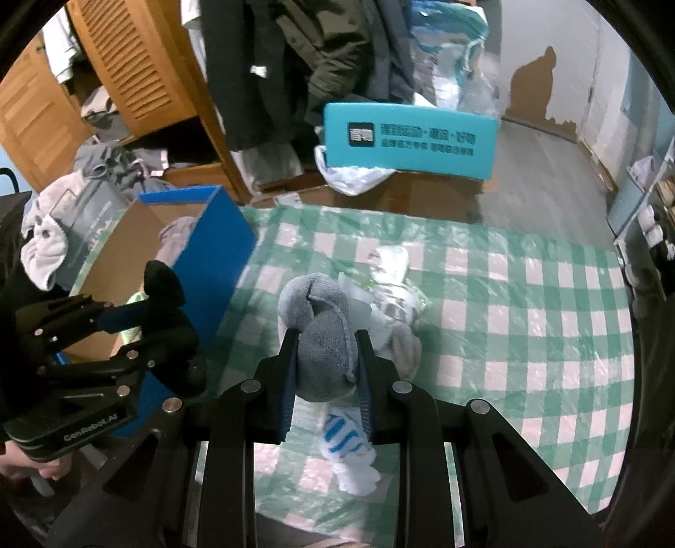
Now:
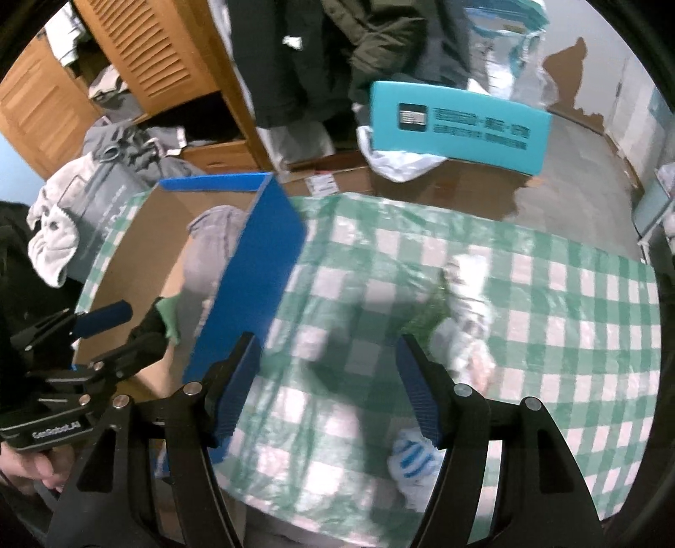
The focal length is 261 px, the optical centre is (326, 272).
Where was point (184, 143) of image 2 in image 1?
[166, 165]
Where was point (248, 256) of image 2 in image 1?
[198, 252]
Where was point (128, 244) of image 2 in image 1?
[108, 251]
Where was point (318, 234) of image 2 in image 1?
[266, 239]
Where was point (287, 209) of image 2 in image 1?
[238, 218]
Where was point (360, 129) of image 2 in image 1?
[316, 148]
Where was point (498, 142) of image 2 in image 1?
[444, 150]
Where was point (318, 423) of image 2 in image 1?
hidden
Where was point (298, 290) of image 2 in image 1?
[245, 286]
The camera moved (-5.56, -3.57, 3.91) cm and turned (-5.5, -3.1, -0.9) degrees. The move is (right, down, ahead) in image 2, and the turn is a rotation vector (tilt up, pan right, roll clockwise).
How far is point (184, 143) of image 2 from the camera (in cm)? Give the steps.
Same point in image 1: (166, 165)
Lens distortion: too large to triangulate
Estimated depth ≈ 82.0 cm
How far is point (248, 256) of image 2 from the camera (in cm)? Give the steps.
Same point in image 1: (198, 252)
Lens distortion: too large to triangulate
Estimated depth ≈ 22.4 cm
